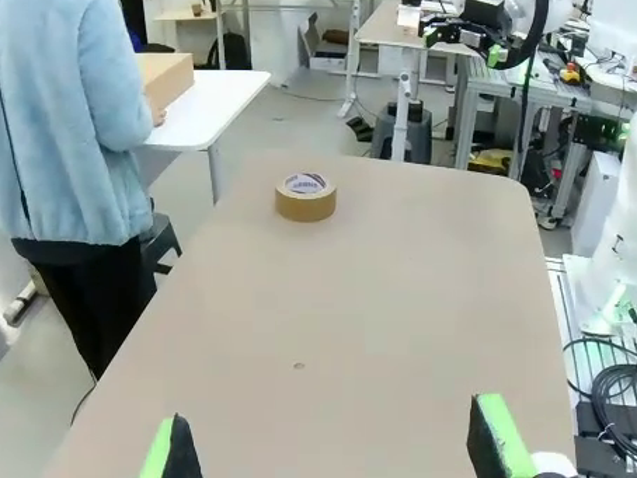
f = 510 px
Checking the point at <2, 247> against the point at <333, 132>, the one with less depth is the point at <2, 247>.
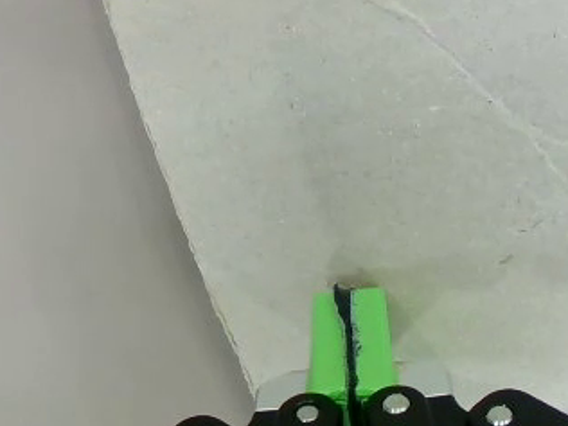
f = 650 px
Checking the point at <141, 166> against the point at <417, 193>, the one with less depth is the point at <417, 193>.
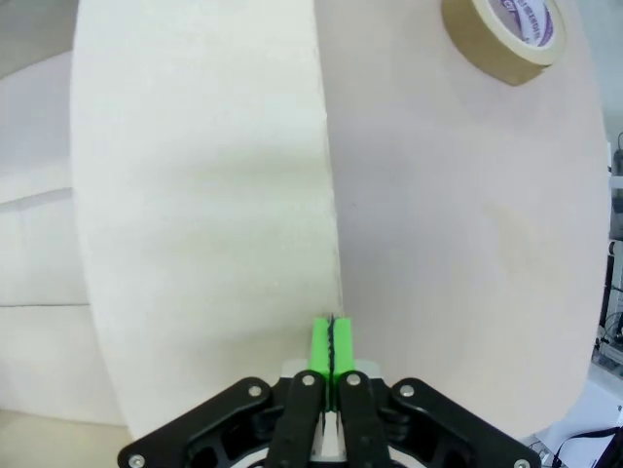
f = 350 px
Checking the point at <168, 322> against the point at <439, 438>, the one with less depth is the point at <439, 438>.
